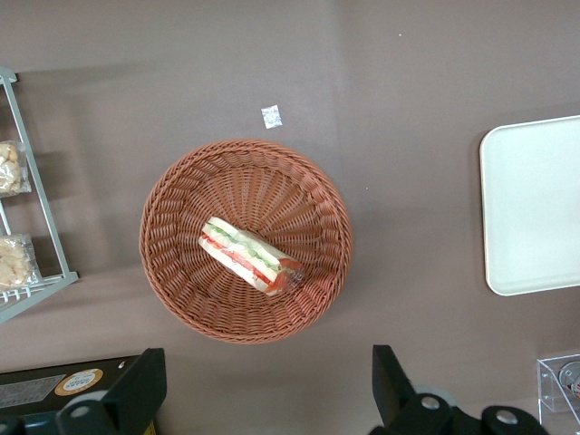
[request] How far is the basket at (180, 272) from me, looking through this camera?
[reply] 0.534 m or so.
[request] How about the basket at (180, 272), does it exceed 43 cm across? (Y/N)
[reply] N
